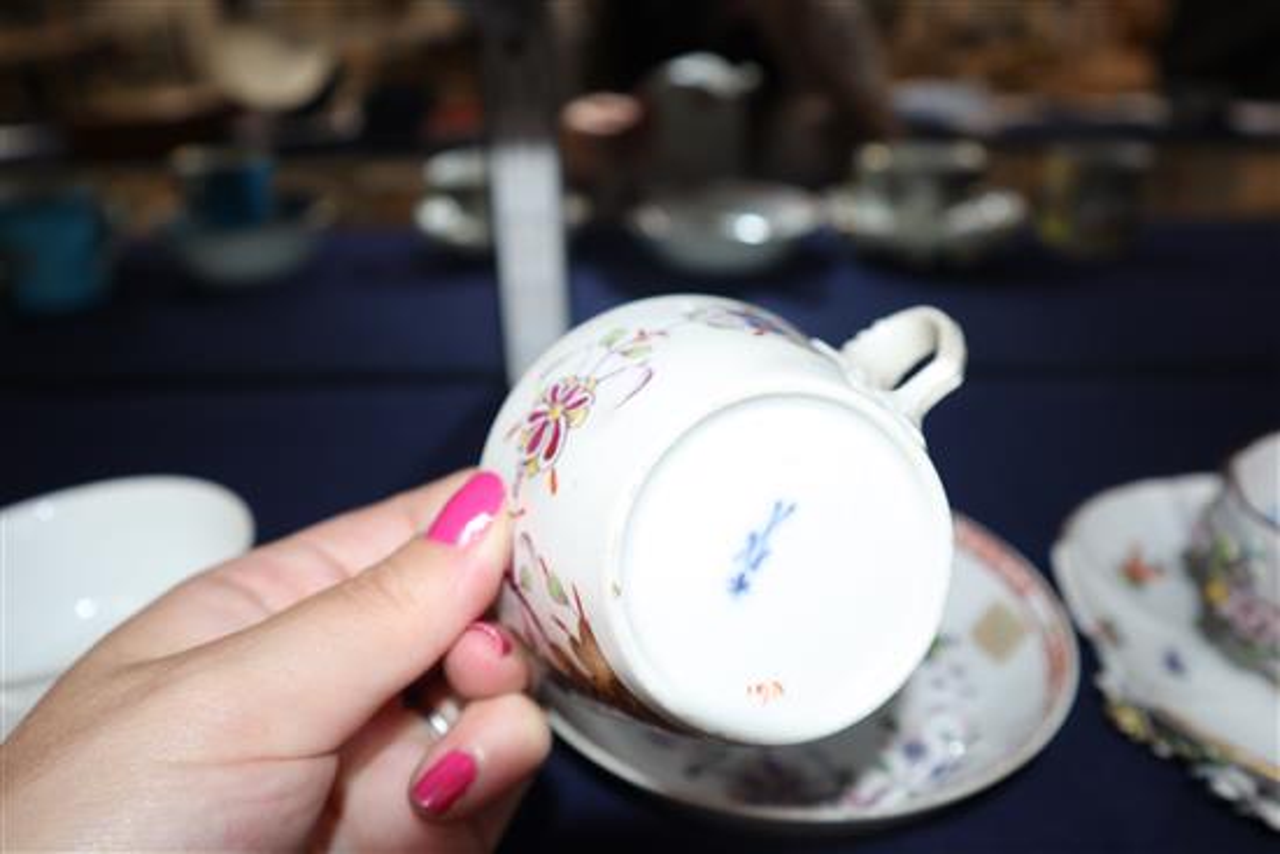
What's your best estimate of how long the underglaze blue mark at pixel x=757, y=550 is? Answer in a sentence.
I'd say 2.1 cm.
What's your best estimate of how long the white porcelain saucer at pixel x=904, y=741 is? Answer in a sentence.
I'd say 11.8 cm.
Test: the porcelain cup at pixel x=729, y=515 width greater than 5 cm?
Yes.
